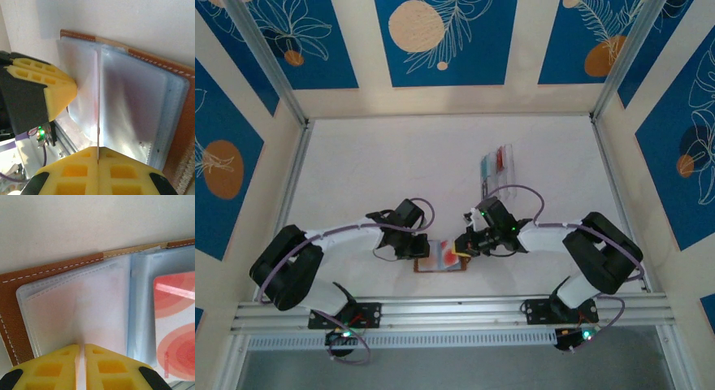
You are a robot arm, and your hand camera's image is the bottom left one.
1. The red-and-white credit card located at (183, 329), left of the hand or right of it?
right
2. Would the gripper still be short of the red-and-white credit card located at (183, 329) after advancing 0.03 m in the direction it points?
no
